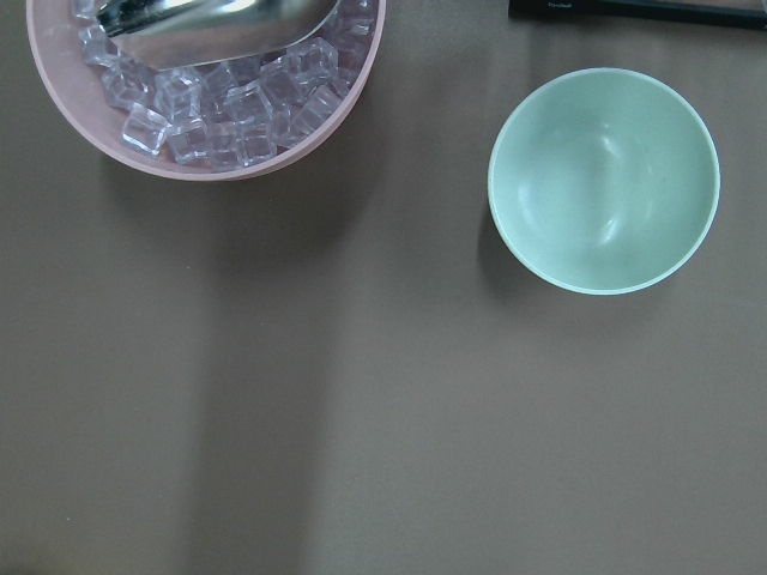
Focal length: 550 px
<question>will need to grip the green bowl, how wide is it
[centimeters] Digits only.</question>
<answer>13.6</answer>
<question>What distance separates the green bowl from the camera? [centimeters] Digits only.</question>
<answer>38.1</answer>
